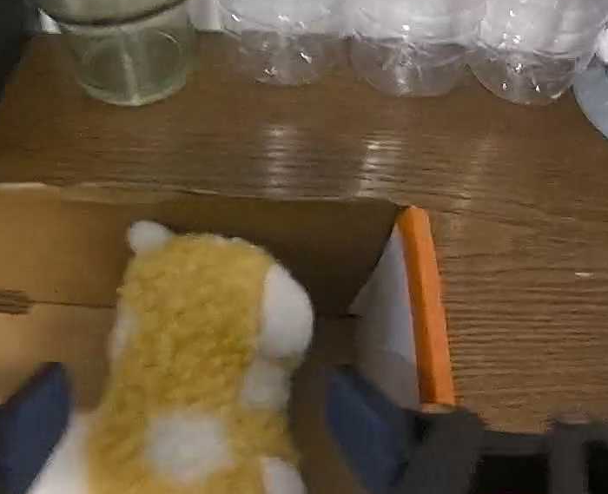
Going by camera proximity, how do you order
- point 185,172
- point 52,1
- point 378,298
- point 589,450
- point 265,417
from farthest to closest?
point 185,172 > point 52,1 > point 378,298 > point 265,417 > point 589,450

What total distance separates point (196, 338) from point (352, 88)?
7.49 inches

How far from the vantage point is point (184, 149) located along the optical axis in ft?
0.95

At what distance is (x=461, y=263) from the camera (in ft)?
0.86

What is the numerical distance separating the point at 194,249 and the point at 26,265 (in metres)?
0.07

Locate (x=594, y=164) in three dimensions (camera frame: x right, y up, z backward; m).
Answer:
(0.146, 0.039, -0.297)

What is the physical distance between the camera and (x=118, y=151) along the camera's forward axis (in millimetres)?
286

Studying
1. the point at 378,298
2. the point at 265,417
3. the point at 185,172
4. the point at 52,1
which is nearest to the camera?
the point at 265,417

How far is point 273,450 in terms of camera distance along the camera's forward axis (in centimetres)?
15.8

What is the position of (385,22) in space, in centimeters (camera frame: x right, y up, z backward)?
(4.0, 10.4, -28.8)

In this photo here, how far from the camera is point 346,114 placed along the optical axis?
306mm

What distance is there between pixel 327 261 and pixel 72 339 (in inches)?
3.94

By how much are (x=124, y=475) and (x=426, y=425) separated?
91 mm

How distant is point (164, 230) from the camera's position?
188 millimetres

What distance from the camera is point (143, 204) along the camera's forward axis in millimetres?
184

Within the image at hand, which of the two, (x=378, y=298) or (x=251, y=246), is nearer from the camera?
(x=251, y=246)

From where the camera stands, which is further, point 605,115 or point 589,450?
point 605,115

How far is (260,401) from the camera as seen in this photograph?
16.1 centimetres

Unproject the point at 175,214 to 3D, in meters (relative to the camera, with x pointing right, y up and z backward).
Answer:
(-0.037, 0.010, -0.187)

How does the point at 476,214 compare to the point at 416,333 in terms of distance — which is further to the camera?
the point at 476,214

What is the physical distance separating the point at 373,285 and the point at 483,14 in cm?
15.7

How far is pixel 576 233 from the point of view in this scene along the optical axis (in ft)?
0.90

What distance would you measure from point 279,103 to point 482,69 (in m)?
0.11
